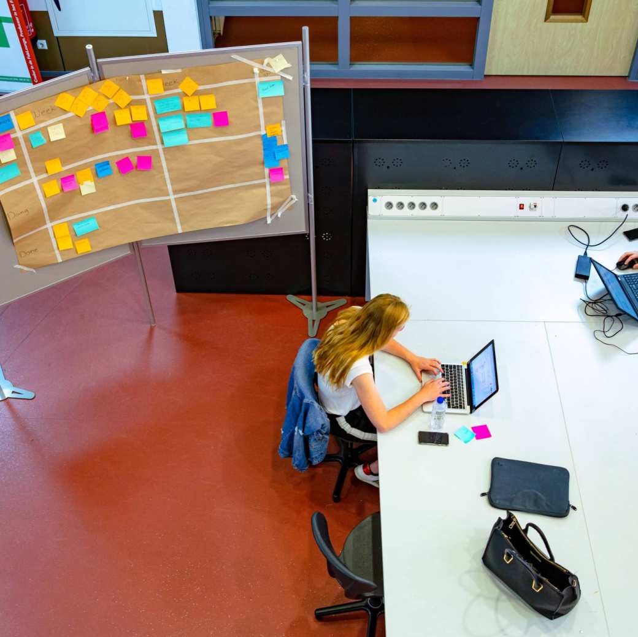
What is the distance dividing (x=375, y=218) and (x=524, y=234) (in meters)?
0.75

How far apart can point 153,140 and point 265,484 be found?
5.41ft

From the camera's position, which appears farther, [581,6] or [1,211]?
[581,6]

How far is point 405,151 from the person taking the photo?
336cm

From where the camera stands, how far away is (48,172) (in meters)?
2.89

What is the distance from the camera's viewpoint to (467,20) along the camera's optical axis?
5430mm

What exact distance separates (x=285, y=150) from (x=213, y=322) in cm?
118

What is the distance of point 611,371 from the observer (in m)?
2.59

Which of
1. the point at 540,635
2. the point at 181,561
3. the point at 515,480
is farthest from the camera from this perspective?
the point at 181,561

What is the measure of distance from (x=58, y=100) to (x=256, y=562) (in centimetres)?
207

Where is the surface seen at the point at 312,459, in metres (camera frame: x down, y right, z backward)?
(0.57, -0.03, -2.68)

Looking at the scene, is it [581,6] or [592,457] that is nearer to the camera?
[592,457]

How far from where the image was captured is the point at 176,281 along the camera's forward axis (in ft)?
13.3

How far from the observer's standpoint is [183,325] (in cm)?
385

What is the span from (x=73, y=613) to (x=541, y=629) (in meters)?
1.75

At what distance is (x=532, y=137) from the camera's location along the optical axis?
3297mm

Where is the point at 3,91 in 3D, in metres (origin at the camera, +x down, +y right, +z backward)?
(-1.84, -2.56, -5.39)

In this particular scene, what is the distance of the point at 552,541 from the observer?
2.05 meters

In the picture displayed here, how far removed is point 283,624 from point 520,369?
133cm

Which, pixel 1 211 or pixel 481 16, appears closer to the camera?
pixel 1 211

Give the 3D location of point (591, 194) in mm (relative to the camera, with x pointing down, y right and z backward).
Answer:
(-631, 1380, -3369)

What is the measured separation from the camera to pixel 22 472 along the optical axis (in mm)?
3082

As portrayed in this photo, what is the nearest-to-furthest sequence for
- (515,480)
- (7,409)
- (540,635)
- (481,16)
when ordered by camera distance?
(540,635) < (515,480) < (7,409) < (481,16)
